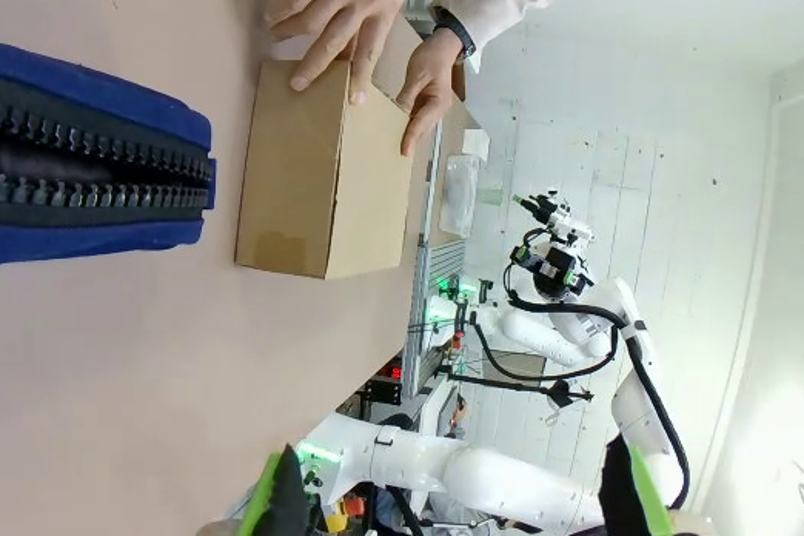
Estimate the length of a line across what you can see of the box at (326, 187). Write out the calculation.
Real size ≈ 17.7 cm
Edges: (316, 277), (341, 60)
Size in the image = √((341 − 316)² + (277 − 60)²) = 218 px
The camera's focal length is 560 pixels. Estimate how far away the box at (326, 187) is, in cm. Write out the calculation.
Depth = focal length × real size / size in the image = 560 × 17.7 / 218 = 45.5 cm
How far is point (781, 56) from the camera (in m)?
2.497
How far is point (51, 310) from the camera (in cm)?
26.9
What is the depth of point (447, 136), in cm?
194.1
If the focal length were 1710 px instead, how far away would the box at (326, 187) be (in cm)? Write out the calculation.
Depth = focal length × real size / size in the image = 1710 × 17.7 / 218 = 138.8 cm
